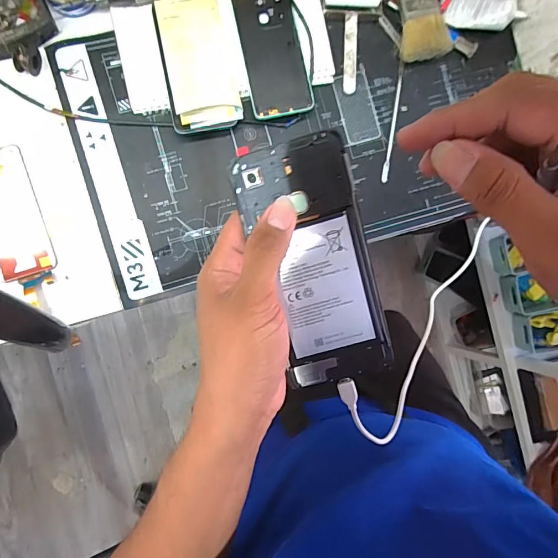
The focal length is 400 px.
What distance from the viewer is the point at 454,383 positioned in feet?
4.445

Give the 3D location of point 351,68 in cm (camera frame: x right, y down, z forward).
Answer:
(8.9, -26.3, 51.6)

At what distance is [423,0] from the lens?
1.688 feet

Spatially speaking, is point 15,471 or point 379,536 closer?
point 379,536

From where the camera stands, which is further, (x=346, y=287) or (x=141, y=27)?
(x=141, y=27)

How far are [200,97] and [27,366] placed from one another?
3.624ft

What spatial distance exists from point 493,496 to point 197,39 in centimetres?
53.1

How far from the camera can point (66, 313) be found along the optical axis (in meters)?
0.478

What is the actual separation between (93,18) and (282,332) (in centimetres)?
47.7

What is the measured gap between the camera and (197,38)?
47.7 centimetres

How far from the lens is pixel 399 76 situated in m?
0.536

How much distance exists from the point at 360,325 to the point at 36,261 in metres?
0.411

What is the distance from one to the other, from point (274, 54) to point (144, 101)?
169 millimetres

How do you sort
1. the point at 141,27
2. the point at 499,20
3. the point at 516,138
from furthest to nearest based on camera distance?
the point at 499,20 → the point at 141,27 → the point at 516,138

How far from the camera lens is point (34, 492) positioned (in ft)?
3.910

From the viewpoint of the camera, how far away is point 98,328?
47.78 inches

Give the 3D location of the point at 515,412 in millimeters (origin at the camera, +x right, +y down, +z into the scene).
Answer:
(647, 367, 1116)

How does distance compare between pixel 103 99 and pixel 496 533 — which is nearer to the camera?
pixel 496 533

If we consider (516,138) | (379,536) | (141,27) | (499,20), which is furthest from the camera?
(499,20)

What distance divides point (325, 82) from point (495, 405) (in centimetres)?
117.8

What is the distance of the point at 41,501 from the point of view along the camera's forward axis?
3.869ft

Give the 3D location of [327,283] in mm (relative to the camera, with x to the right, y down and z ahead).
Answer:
(31, 3, 260)

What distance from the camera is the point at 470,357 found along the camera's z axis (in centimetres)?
130.8
